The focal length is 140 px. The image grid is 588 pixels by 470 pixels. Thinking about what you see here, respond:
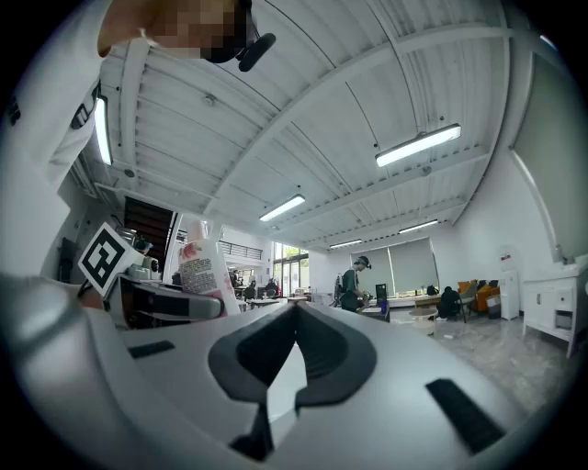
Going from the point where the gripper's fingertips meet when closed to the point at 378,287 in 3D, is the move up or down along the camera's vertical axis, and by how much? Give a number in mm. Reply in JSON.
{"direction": "down", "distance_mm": 1921}

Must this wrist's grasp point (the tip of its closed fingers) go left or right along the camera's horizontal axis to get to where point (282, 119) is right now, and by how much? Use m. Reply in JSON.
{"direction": "left", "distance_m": 0.150}

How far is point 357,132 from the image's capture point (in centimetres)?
145.5

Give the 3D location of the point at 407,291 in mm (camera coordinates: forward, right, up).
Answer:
(4385, 4280, -2160)

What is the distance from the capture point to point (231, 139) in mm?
1534

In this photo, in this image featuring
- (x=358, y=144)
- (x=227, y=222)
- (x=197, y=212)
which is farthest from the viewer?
(x=227, y=222)

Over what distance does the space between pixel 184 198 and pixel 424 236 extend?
7.73m

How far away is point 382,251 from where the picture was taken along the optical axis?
5313 mm

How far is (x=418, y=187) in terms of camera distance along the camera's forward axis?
2.34 meters

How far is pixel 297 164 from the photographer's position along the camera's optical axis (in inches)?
79.41

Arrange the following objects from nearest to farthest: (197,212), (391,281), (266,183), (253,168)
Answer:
1. (253,168)
2. (266,183)
3. (197,212)
4. (391,281)

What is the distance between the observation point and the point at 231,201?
2.90m

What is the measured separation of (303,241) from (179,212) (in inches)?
166.86

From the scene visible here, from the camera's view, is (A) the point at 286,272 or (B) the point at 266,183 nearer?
(B) the point at 266,183

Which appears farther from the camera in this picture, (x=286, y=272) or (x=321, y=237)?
(x=286, y=272)

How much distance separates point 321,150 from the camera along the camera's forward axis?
5.777 feet

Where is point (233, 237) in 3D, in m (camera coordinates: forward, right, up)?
(5.971, -2.892, -0.052)

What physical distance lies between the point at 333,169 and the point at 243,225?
2855 millimetres

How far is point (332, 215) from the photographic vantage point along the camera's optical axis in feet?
11.65

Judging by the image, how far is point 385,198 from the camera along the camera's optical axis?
9.208 ft

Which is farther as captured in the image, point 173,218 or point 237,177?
point 173,218

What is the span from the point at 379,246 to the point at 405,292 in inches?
84.18

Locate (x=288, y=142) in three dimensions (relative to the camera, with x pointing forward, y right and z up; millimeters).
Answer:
(1648, -128, 1248)

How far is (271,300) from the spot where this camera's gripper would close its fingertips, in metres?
4.16

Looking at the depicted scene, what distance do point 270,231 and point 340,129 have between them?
3.36 m

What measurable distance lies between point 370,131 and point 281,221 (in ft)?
9.92

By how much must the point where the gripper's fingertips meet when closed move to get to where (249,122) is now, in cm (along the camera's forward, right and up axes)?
(123.1, -56.8, 141.1)
